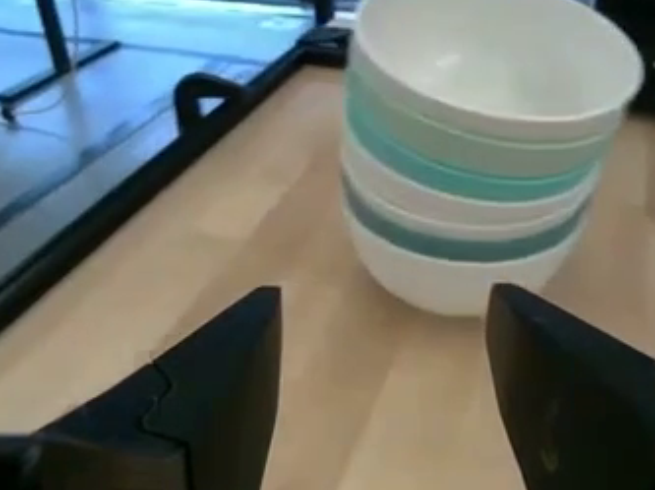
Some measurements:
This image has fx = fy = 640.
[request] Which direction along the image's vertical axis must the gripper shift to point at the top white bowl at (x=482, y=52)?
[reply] up
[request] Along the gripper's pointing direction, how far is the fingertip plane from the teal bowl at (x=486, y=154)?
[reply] 7.8in
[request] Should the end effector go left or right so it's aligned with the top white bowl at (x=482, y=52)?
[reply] right
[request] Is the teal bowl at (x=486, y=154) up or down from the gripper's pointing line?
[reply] down
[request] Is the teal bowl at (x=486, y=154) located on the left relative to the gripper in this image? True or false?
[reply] false
